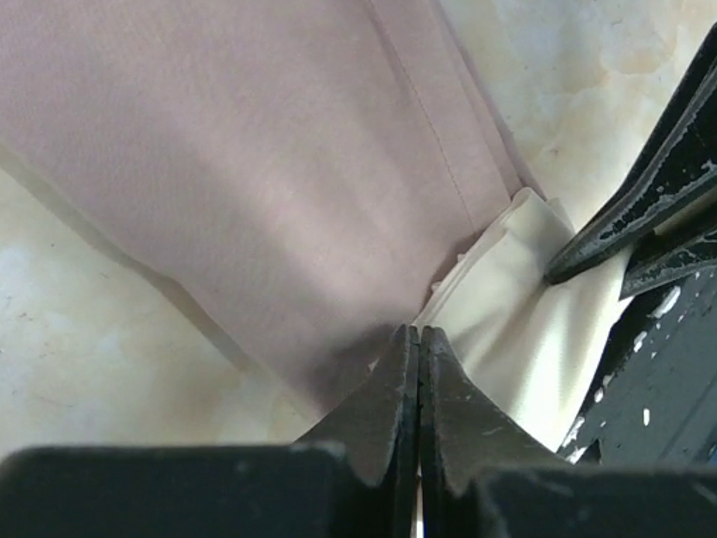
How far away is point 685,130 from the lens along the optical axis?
10.5 centimetres

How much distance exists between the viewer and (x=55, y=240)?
12.6cm

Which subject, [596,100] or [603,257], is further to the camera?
[596,100]

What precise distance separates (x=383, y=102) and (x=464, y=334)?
0.197ft

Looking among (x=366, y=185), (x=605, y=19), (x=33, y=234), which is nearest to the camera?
(x=33, y=234)

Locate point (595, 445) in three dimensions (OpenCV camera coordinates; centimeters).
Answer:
(7.6, 5.7, 19.0)

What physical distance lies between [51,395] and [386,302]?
0.07 meters

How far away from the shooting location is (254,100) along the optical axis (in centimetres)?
13.4

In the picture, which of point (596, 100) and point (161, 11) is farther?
point (596, 100)

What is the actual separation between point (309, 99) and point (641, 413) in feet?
0.49

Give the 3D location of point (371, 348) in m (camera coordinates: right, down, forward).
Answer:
(0.003, 0.019, 0.149)

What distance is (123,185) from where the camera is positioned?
12.6cm

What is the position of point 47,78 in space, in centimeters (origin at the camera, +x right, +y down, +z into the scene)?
(-5.8, -3.6, 11.9)

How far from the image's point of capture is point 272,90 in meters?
0.14

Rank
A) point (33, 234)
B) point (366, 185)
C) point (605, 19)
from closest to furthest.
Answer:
point (33, 234), point (366, 185), point (605, 19)

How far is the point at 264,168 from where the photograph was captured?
13.6 cm

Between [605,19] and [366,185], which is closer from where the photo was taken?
[366,185]

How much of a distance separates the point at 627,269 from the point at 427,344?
4.9 cm

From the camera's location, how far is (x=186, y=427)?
0.459 ft

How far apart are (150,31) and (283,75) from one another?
0.03m

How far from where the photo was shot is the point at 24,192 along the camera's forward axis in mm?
123

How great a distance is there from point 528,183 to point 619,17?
0.06m

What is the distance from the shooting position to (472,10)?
158mm
